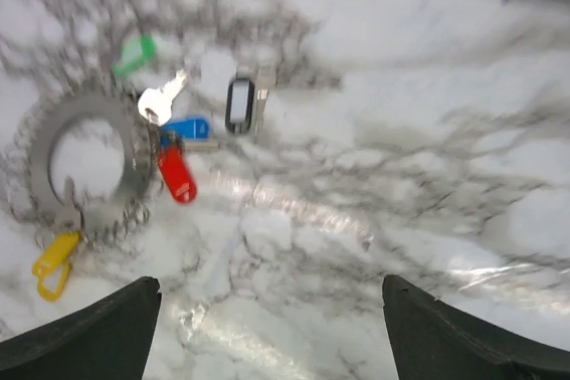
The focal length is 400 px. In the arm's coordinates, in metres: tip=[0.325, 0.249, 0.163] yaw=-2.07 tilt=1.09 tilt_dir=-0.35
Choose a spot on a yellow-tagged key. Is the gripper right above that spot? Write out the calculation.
Yellow-tagged key: at (52, 268)
Spot straight below the gripper: (329, 298)
Error right in the picture ≈ -0.226 m
Error up in the picture ≈ 0.027 m
Picture right, in the arm's axes = (cos(yaw), sin(yaw)) = (cos(-2.07), sin(-2.07)) = (-0.479, -0.878)
Picture up, in the arm's axes = (-sin(yaw), cos(yaw)) = (0.878, -0.479)
Move = error right × picture right + error up × picture up = -0.226 × (-0.479, -0.878) + 0.027 × (0.878, -0.479) = (0.132, 0.185) m
Target = tip + move = (0.325, 0.249) + (0.132, 0.185) = (0.457, 0.434) m
Length of the move = √(0.132² + 0.185²) = 0.227 m
Lined up (within 0.02 m)? 0.227 ≥ 0.02, so no
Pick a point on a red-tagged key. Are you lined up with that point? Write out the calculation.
Red-tagged key: at (175, 173)
Spot straight below the gripper: (329, 298)
Error right in the picture ≈ -0.120 m
Error up in the picture ≈ 0.102 m
Picture right, in the arm's axes = (cos(yaw), sin(yaw)) = (cos(-2.07), sin(-2.07)) = (-0.479, -0.878)
Picture up, in the arm's axes = (-sin(yaw), cos(yaw)) = (0.878, -0.479)
Move = error right × picture right + error up × picture up = -0.120 × (-0.479, -0.878) + 0.102 × (0.878, -0.479) = (0.147, 0.057) m
Target = tip + move = (0.325, 0.249) + (0.147, 0.057) = (0.472, 0.306) m
Length of the move = √(0.147² + 0.057²) = 0.158 m
Lined up (within 0.02 m)? 0.158 ≥ 0.02, so no
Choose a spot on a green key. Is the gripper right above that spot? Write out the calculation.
Green key: at (133, 59)
Spot straight below the gripper: (329, 298)
Error right in the picture ≈ -0.166 m
Error up in the picture ≈ 0.211 m
Picture right, in the arm's axes = (cos(yaw), sin(yaw)) = (cos(-2.07), sin(-2.07)) = (-0.479, -0.878)
Picture up, in the arm's axes = (-sin(yaw), cos(yaw)) = (0.878, -0.479)
Move = error right × picture right + error up × picture up = -0.166 × (-0.479, -0.878) + 0.211 × (0.878, -0.479) = (0.265, 0.045) m
Target = tip + move = (0.325, 0.249) + (0.265, 0.045) = (0.590, 0.294) m
Length of the move = √(0.265² + 0.045²) = 0.269 m
Lined up (within 0.02 m)? 0.269 ≥ 0.02, so no
